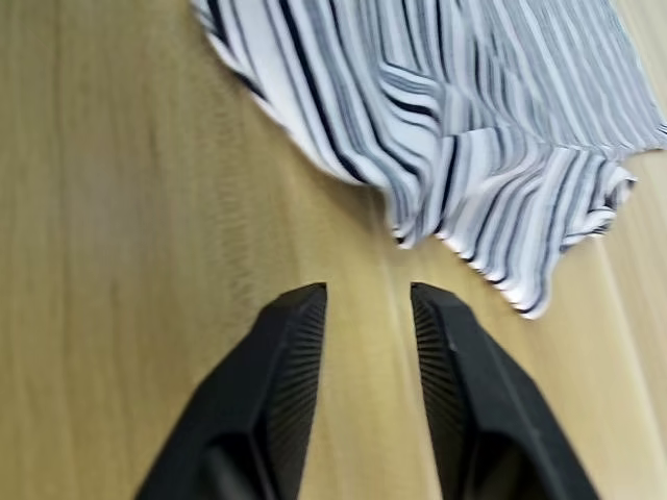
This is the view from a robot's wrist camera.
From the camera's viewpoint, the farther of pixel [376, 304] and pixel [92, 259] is pixel [376, 304].
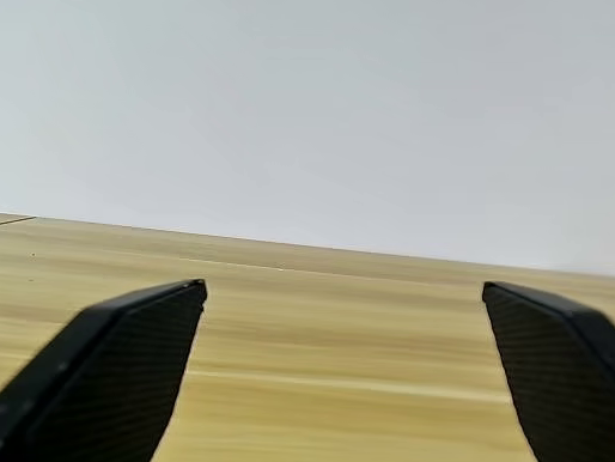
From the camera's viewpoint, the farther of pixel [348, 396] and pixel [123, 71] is pixel [123, 71].
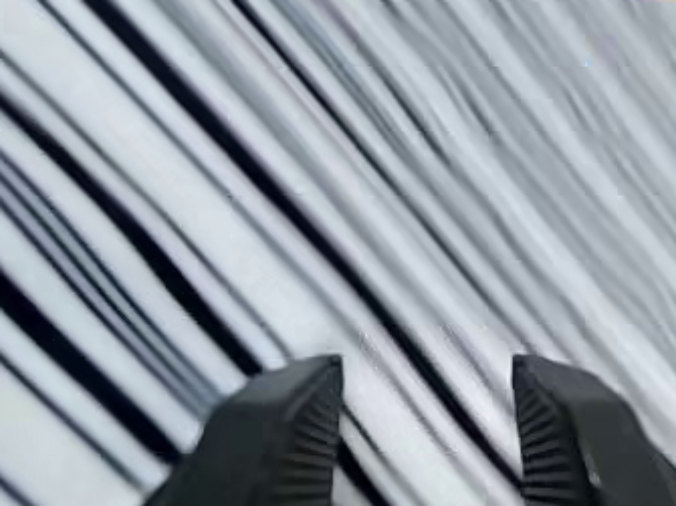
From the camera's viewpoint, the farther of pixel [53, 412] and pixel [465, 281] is pixel [465, 281].
